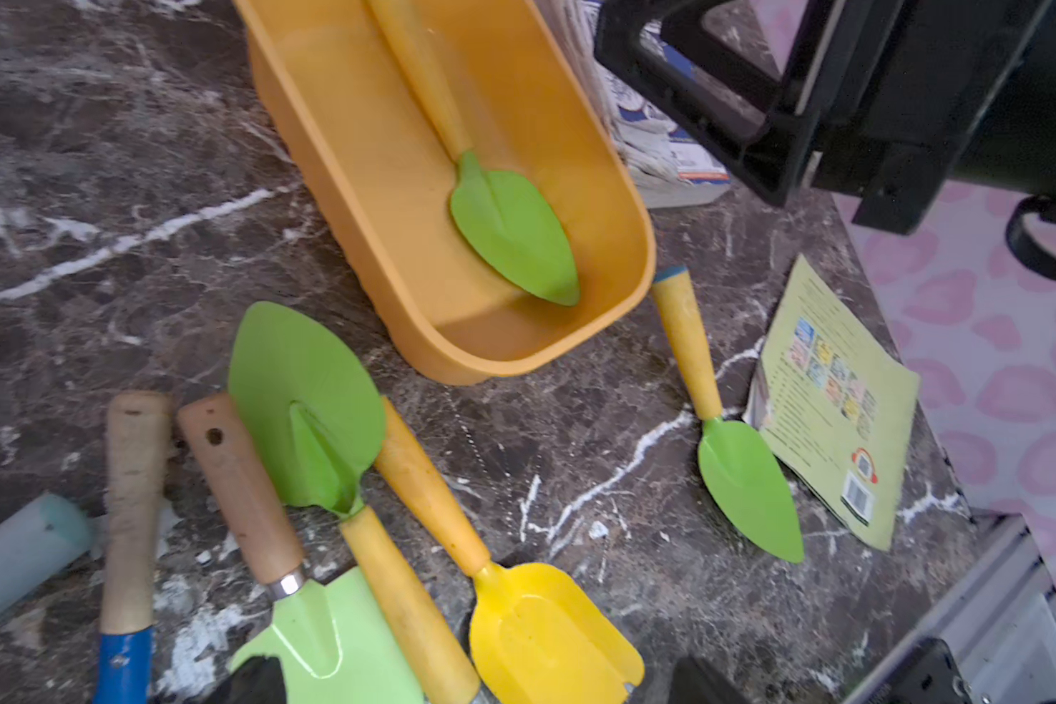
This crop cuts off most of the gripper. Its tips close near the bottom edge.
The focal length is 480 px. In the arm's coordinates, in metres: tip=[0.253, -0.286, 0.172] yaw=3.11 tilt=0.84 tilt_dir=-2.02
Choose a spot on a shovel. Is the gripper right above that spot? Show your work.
Shovel: at (741, 472)
Spot straight below the gripper: (340, 609)
Offset right in the image ≈ 0.281 m
Offset up in the image ≈ 0.078 m
Image right, in the arm's axes = (cos(yaw), sin(yaw)) = (cos(3.11), sin(3.11)) = (-1.000, 0.032)
Image up, in the arm's axes = (-sin(yaw), cos(yaw)) = (-0.032, -1.000)
Move = offset right × image right + offset up × image up = 0.281 × (-1.000, 0.032) + 0.078 × (-0.032, -1.000) = (-0.283, -0.069) m
Target = tip + move = (0.253, -0.286) + (-0.283, -0.069) = (-0.030, -0.355) m
Length of the move = √((-0.283)² + (-0.069)²) = 0.291 m
Lined up (within 0.02 m)? 0.291 ≥ 0.02, so no
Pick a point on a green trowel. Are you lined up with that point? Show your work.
Green trowel: at (355, 702)
Spot straight below the gripper: (340, 609)
Offset right in the image ≈ 0.010 m
Offset up in the image ≈ -0.040 m
Image right, in the arm's axes = (cos(yaw), sin(yaw)) = (cos(3.11), sin(3.11)) = (-1.000, 0.032)
Image up, in the arm's axes = (-sin(yaw), cos(yaw)) = (-0.032, -1.000)
Move = offset right × image right + offset up × image up = 0.010 × (-1.000, 0.032) + (-0.040) × (-0.032, -1.000) = (-0.009, 0.040) m
Target = tip + move = (0.253, -0.286) + (-0.009, 0.040) = (0.244, -0.246) m
Length of the move = √((-0.009)² + 0.040²) = 0.041 m
Lined up (within 0.02 m)? 0.041 ≥ 0.02, so no
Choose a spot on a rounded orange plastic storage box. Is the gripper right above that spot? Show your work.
Rounded orange plastic storage box: at (469, 326)
Spot straight below the gripper: (340, 609)
Offset right in the image ≈ 0.063 m
Offset up in the image ≈ 0.147 m
Image right, in the arm's axes = (cos(yaw), sin(yaw)) = (cos(3.11), sin(3.11)) = (-1.000, 0.032)
Image up, in the arm's axes = (-sin(yaw), cos(yaw)) = (-0.032, -1.000)
Move = offset right × image right + offset up × image up = 0.063 × (-1.000, 0.032) + 0.147 × (-0.032, -1.000) = (-0.068, -0.145) m
Target = tip + move = (0.253, -0.286) + (-0.068, -0.145) = (0.185, -0.431) m
Length of the move = √((-0.068)² + (-0.145)²) = 0.160 m
Lined up (within 0.02 m)? 0.160 ≥ 0.02, so no
